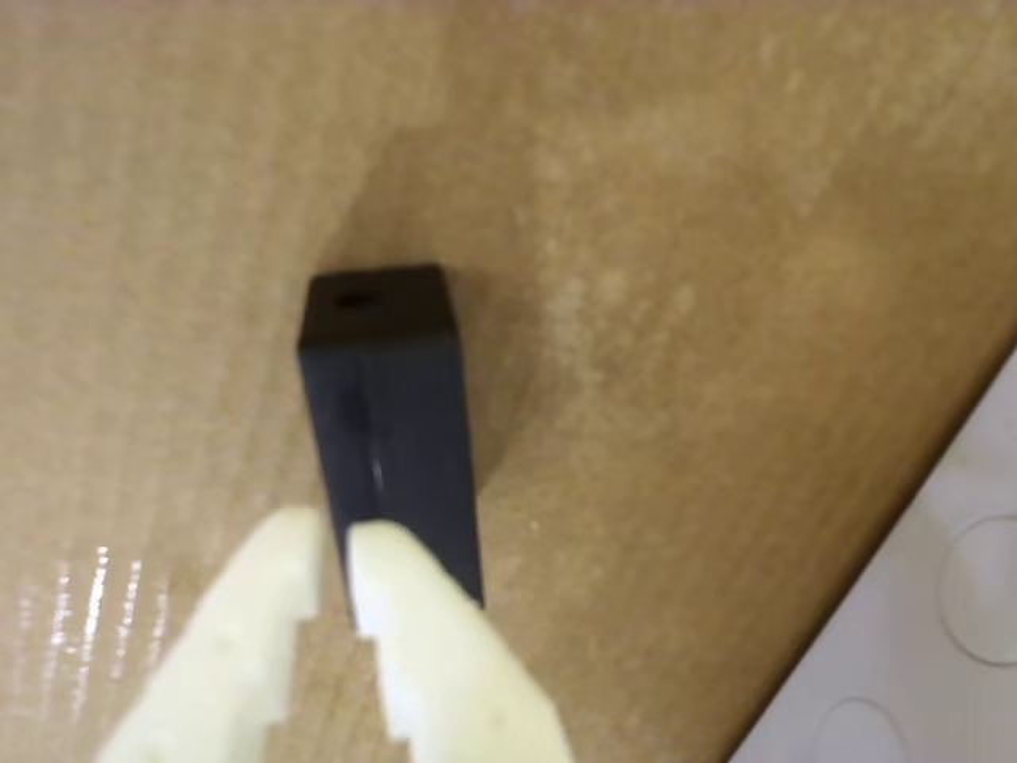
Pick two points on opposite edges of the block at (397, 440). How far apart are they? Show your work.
Real size ≈ 1.5 cm
Opposite edges: (319, 448), (469, 433)
Size in pixels = √((469 - 319)² + (448 - 433)²) = 151 px
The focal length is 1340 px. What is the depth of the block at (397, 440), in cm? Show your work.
Distance = focal length × real size / size in pixels = 1340 × 1.5 / 151 = 13.3 cm
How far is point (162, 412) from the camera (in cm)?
15.2
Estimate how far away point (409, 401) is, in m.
0.132
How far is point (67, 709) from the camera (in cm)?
17.4
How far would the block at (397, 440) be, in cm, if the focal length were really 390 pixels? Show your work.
Distance = focal length × real size / size in pixels = 390 × 1.5 / 151 = 3.9 cm
